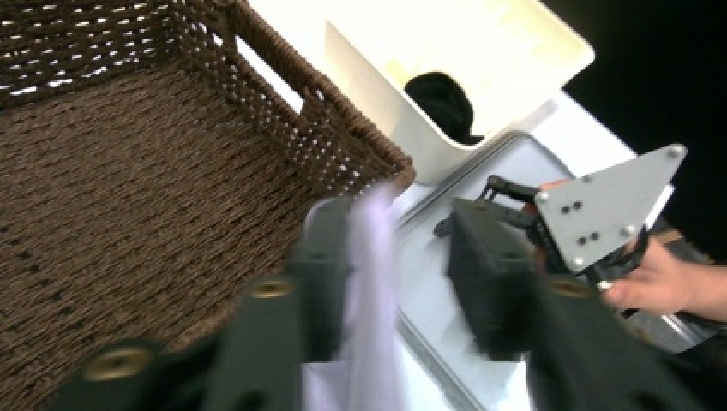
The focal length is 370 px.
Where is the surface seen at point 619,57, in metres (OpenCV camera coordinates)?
(0.374, -0.217, 0.540)

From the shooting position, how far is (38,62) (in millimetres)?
278

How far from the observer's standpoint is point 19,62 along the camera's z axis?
10.63 inches

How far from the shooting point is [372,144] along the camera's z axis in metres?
0.225

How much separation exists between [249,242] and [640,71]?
1.928 ft

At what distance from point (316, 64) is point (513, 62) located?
0.270m

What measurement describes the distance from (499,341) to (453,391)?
236 millimetres

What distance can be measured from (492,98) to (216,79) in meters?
0.317

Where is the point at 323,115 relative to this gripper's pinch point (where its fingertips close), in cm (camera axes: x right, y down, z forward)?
(-3.7, -6.7, 13.3)

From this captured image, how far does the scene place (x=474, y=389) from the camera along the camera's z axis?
0.953 ft

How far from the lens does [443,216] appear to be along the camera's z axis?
360 mm

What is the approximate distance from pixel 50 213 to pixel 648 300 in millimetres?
426

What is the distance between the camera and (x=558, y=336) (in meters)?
0.063

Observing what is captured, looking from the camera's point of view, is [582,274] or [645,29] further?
[645,29]

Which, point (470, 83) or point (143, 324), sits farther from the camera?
point (470, 83)

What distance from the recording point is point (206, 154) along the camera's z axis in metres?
0.311

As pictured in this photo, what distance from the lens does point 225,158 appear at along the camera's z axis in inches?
12.38

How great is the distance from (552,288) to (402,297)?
0.798 ft

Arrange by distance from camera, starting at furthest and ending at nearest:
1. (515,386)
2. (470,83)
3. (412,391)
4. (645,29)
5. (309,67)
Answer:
(645,29) → (470,83) → (515,386) → (412,391) → (309,67)

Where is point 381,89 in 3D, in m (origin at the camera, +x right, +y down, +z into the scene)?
(0.015, -0.102, 0.328)

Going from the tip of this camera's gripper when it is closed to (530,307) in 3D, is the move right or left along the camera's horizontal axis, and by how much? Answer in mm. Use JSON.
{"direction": "right", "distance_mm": 24}

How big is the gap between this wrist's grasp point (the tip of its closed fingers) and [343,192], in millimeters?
173

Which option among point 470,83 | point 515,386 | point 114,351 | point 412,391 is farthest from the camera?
point 470,83

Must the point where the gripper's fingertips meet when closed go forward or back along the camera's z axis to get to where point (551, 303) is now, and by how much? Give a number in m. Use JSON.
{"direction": "back", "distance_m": 0.045}

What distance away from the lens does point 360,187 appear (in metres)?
0.262

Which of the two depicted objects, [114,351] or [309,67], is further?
[309,67]

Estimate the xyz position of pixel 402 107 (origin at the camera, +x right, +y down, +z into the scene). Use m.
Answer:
(0.032, -0.085, 0.321)
